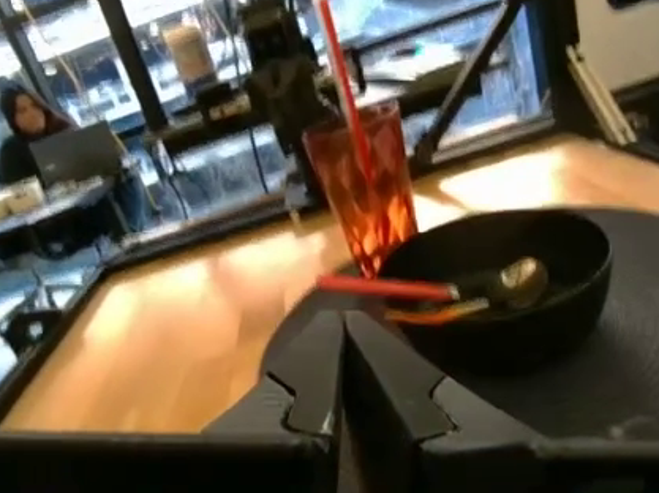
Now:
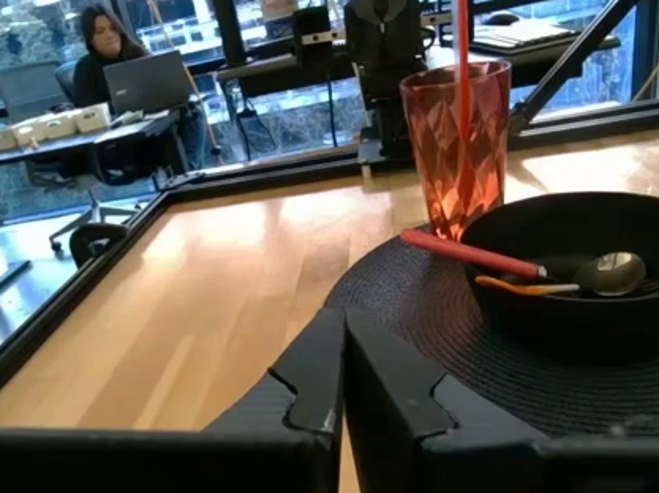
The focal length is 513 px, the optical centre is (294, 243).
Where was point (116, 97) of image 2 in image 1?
[45, 172]
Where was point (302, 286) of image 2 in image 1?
[241, 344]
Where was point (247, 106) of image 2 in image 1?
[176, 167]
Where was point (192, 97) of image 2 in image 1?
[124, 162]
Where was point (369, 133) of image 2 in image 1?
[293, 177]
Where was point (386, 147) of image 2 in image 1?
[310, 189]
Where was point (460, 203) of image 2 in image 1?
[378, 239]
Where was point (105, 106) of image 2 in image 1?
[36, 183]
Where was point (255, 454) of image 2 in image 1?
on the gripper
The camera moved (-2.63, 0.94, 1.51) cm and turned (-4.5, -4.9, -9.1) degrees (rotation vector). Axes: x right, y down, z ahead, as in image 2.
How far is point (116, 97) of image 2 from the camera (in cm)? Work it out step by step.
Match in image 1: (45, 172)
Lens distortion: small
With the camera's turn undone = (45, 172) rotated by (4.5, 4.9, 9.1) degrees = (110, 99)
Disparity in x = 110 − 116 = -6 px, too small to triangulate
Estimated depth ≈ 228.7 cm
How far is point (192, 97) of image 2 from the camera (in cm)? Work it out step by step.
Match in image 1: (124, 162)
Lens distortion: small
With the camera's turn undone = (124, 162) rotated by (4.5, 4.9, 9.1) degrees = (187, 100)
Disparity in x = 187 − 192 = -5 px, too small to triangulate
Estimated depth ≈ 235.8 cm
